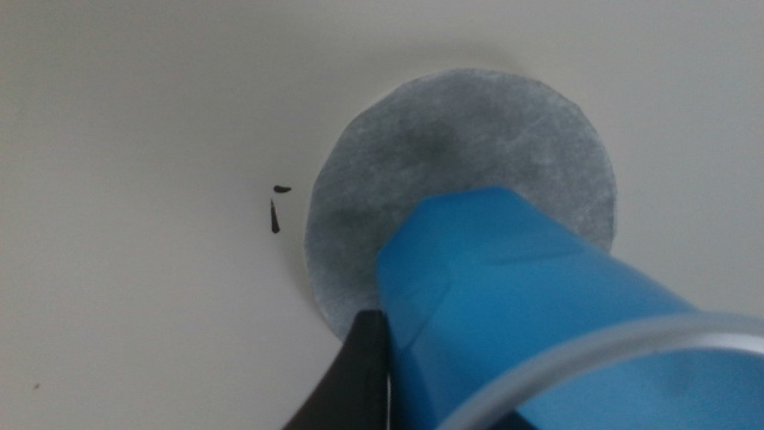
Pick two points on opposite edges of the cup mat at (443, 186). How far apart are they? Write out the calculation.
Actual size ~ 7.7 cm
Endpoints: (304, 234), (598, 135)
Apparent size = sqrt((598 - 304)**2 + (234 - 135)**2) = 310 px
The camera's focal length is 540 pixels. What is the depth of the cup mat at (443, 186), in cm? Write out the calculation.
Distance from the camera = focal length * actual size / apparent size = 540 * 7.7 / 310 = 13.4 cm
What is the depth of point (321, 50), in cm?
14.3
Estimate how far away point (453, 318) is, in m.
0.114
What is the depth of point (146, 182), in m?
0.137
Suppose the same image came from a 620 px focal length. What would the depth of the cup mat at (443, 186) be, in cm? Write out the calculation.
Distance from the camera = focal length * actual size / apparent size = 620 * 7.7 / 310 = 15.4 cm
